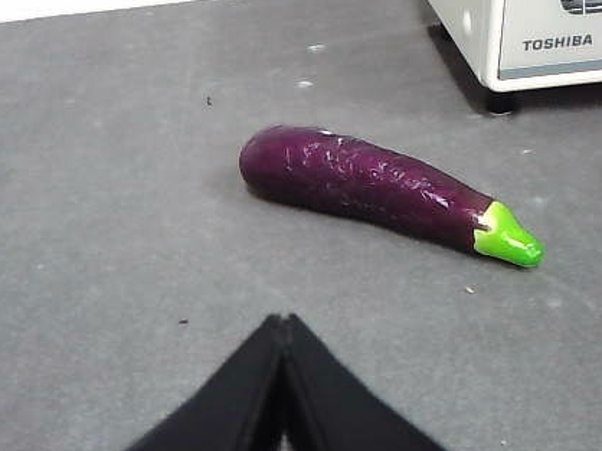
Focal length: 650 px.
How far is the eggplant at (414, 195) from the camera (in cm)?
35.5
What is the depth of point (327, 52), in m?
0.57
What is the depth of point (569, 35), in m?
0.39
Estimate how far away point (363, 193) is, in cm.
33.7
